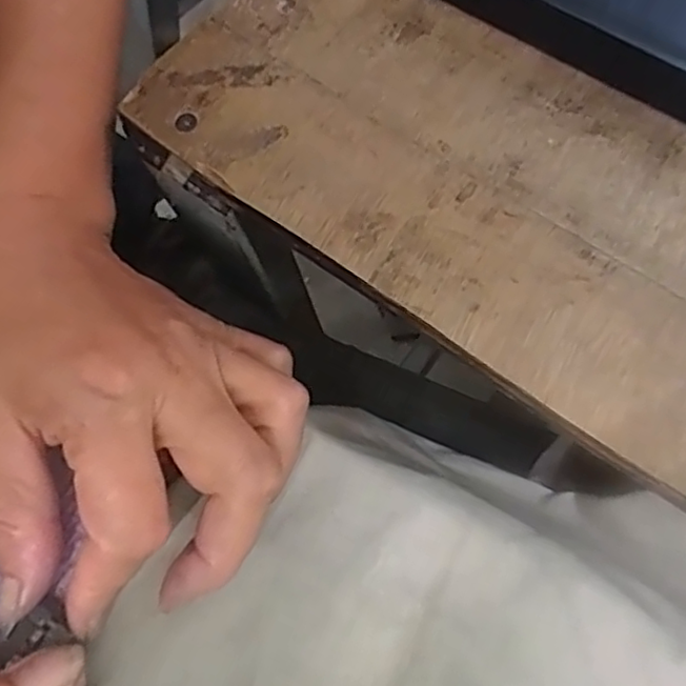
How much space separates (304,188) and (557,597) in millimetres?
154

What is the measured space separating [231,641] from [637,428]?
0.435ft

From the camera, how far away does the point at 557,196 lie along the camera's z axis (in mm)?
211

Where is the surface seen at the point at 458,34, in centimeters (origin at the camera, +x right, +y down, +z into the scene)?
(4.4, -12.0, 23.7)

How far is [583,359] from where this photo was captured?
7.69 inches

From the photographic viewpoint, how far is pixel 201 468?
19.6cm

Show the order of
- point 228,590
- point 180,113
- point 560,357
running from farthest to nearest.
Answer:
point 180,113 > point 228,590 > point 560,357

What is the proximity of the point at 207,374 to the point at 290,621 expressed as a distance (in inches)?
3.02

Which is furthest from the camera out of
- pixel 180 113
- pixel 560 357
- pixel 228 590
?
pixel 180 113

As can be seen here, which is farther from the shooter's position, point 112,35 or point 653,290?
point 112,35

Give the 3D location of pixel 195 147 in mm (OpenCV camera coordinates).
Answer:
(-52, -69, 232)

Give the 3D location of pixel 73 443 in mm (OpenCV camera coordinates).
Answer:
(-68, 24, 185)

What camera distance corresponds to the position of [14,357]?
190 millimetres

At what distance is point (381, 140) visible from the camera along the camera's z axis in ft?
0.741

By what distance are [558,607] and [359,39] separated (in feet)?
0.684

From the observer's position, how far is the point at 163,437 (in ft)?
0.652

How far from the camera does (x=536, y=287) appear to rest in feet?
0.670

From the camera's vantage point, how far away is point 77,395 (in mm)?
183

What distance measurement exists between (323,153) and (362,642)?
6.10 inches

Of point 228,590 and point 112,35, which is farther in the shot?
point 112,35

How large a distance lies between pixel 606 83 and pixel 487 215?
0.072 m

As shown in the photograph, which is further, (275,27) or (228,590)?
(275,27)

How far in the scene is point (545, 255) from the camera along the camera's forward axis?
0.677 ft
